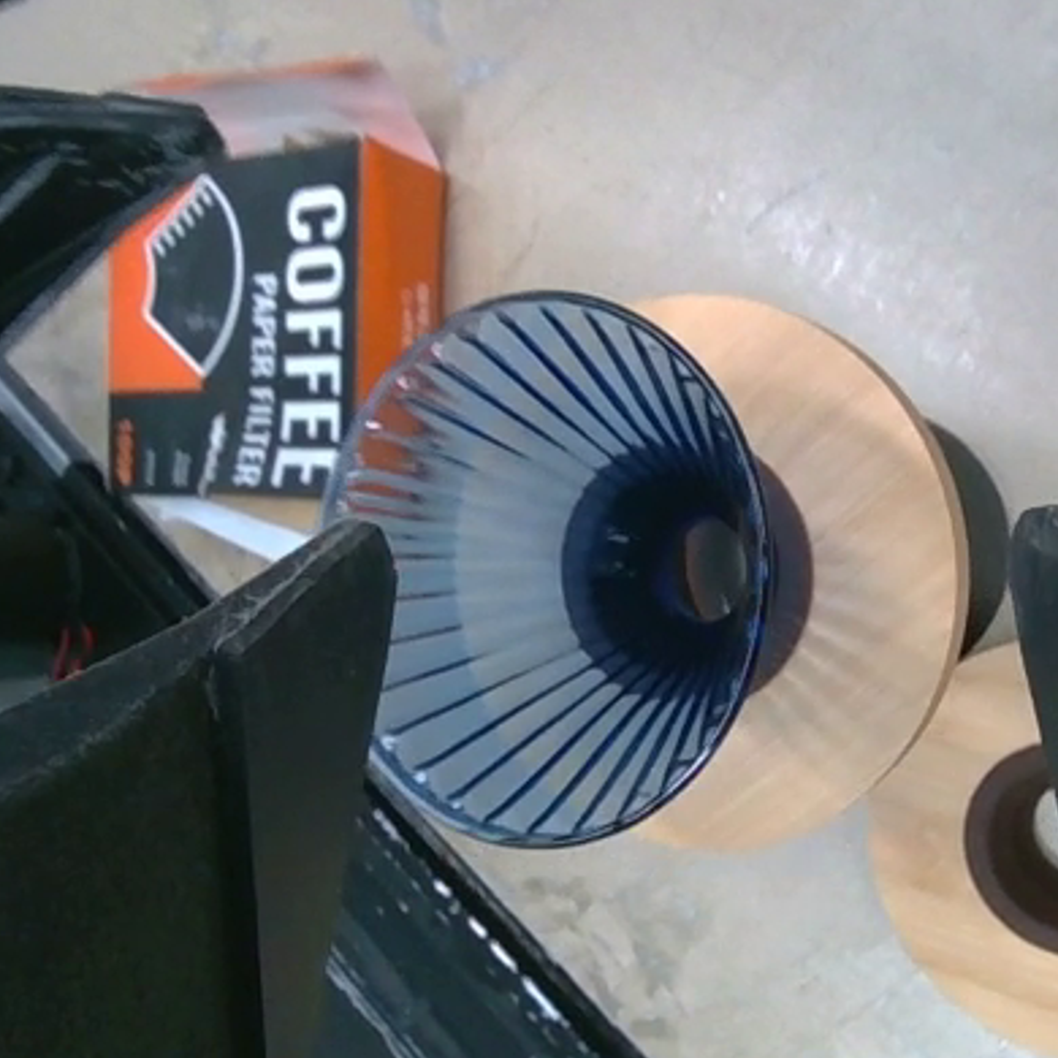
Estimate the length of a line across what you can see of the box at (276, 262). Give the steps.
Physical size ~ 16.3 cm
Edges: (276, 71), (276, 497)
Apparent size = 497 - 71 = 426 px
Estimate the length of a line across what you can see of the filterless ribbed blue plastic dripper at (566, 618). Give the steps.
Physical size ~ 9.2 cm
Edges: (507, 300), (606, 833)
Apparent size = sqrt((606 - 507)**2 + (833 - 300)**2) = 542 px
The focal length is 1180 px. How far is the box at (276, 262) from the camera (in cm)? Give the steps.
Distance from the camera = focal length * physical size / apparent size = 1180 * 16.3 / 426 = 45.2 cm
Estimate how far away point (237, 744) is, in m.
0.10
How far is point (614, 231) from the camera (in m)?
0.43
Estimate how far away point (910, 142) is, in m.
0.38
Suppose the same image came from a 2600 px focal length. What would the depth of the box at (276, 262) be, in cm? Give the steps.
Distance from the camera = focal length * physical size / apparent size = 2600 * 16.3 / 426 = 99.5 cm
